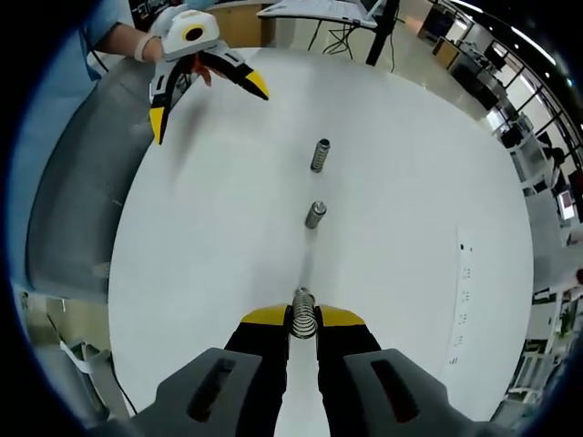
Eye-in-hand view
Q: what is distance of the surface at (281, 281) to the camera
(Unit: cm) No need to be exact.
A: Around 22 cm.
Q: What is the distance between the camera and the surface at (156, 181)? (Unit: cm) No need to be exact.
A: 23 cm or so.
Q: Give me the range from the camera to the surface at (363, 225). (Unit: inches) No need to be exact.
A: Maybe 10 in.
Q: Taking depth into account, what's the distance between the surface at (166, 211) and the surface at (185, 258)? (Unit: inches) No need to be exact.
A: Around 3 in, point to point.
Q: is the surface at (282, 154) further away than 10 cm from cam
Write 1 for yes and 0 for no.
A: 1
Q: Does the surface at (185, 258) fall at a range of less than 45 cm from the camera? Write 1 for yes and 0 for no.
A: 1
